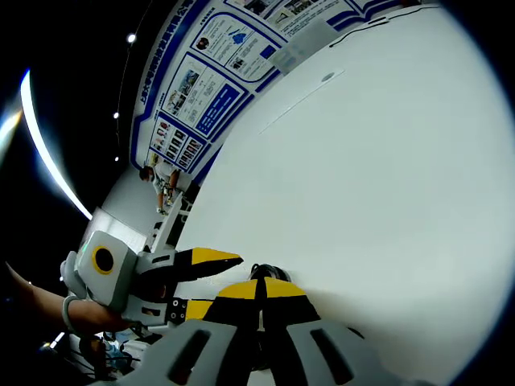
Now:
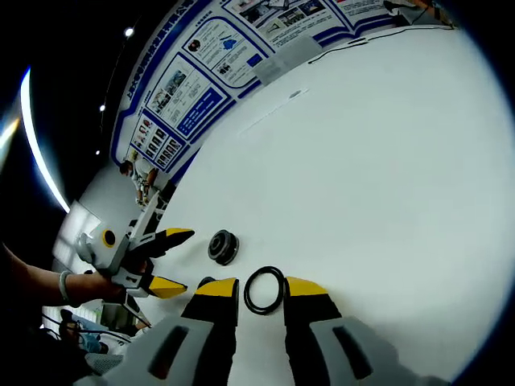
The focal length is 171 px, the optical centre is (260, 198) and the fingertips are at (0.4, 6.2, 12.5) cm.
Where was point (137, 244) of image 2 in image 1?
[148, 267]
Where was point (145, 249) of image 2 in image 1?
[159, 274]
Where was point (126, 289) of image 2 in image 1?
[147, 327]
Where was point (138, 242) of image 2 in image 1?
[150, 263]
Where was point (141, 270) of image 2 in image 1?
[160, 296]
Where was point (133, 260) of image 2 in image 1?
[145, 286]
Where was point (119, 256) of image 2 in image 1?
[122, 284]
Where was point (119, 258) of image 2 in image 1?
[123, 287]
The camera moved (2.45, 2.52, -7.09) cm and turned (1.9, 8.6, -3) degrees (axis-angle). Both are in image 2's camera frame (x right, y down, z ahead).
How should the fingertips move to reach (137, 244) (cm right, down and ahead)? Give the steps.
Same point in image 1: (148, 267)
Lens distortion: too large to triangulate
Estimated depth ≈ 21.6 cm
Right of the camera ≈ -19.9 cm
Down from the camera ≈ 7.4 cm
From the fingertips = (right, down, depth) - fingertips = (-19.9, 7.4, 21.6) - (0.4, 6.2, 12.5) = (-20.3, 1.2, 9.1) cm
Between the fingers? no
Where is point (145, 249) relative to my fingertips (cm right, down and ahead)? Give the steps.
Same point in image 1: (159, 274)
Lens distortion: too large to triangulate
Estimated depth ≈ 21.9 cm
Right of the camera ≈ -18.4 cm
Down from the camera ≈ 8.1 cm
From the fingertips = (right, down, depth) - fingertips = (-18.4, 8.1, 21.9) - (0.4, 6.2, 12.5) = (-18.8, 1.9, 9.4) cm
Between the fingers? no
